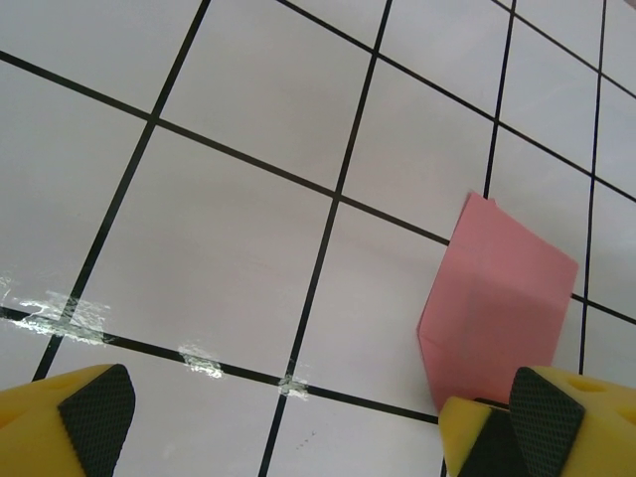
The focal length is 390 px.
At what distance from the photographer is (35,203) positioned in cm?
16.2

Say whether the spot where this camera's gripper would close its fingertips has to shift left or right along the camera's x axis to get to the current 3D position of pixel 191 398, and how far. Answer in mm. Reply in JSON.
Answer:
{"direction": "left", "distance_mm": 56}

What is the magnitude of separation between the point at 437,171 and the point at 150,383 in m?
0.20

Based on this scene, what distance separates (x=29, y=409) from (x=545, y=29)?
0.39 m

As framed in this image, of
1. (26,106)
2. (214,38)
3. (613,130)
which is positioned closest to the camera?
(26,106)

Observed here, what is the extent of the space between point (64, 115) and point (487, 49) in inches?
10.76

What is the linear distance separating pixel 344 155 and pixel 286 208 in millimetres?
48

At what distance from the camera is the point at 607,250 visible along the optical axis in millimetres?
293

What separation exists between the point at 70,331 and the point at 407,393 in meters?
0.16

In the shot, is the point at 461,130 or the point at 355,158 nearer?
the point at 355,158

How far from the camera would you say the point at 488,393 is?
0.23 metres

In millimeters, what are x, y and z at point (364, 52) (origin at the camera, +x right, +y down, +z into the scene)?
(30, -116, 240)

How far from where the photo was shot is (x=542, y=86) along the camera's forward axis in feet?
0.98

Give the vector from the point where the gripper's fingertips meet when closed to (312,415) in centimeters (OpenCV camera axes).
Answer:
(-0.3, 5.0, 9.5)

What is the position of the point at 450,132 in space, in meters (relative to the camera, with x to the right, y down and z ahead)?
(0.088, -0.071, 0.255)

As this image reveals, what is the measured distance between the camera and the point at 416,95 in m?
0.25

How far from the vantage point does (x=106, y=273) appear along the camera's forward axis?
0.17m

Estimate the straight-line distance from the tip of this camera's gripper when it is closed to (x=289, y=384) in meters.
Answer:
0.10

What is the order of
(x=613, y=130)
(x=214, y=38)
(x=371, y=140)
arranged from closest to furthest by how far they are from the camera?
(x=214, y=38) < (x=371, y=140) < (x=613, y=130)

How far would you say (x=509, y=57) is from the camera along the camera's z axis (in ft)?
0.95

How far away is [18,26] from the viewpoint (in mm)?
172

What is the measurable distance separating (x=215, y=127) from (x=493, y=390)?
216 millimetres

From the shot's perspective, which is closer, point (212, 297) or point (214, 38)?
point (212, 297)

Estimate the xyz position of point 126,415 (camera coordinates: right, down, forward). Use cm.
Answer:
(-4.5, 4.2, 9.3)

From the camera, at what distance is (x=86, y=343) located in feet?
0.53

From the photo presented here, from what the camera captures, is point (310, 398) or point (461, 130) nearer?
point (310, 398)

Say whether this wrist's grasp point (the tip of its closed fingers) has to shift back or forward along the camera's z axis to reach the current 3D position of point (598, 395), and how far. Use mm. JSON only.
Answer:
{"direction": "back", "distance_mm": 20}
